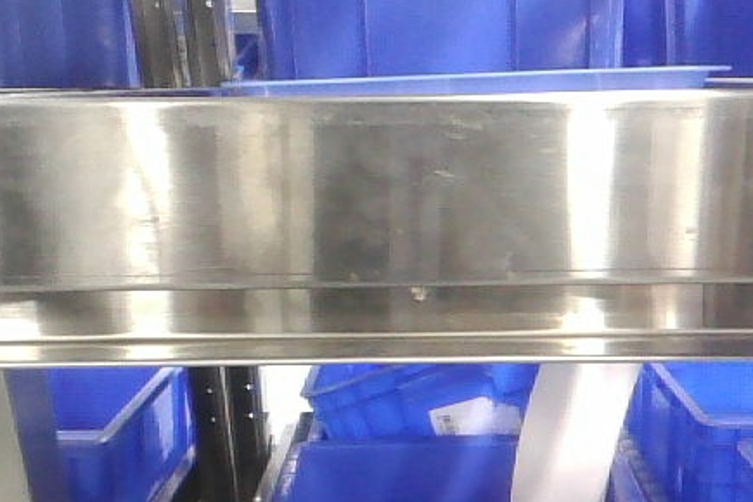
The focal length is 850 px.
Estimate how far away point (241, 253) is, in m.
0.31
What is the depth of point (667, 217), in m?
0.31
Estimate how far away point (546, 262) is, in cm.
31.4
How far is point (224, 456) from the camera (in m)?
1.29
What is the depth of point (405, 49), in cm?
78.3
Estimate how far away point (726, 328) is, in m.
0.35
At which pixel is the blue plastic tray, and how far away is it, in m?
(620, 75), 0.538 m
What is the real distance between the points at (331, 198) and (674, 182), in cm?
12.3
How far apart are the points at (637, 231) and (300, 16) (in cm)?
56.4
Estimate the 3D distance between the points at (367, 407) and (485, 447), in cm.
14.1
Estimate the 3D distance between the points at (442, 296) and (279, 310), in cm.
6.7
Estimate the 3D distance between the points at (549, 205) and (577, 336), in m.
0.07
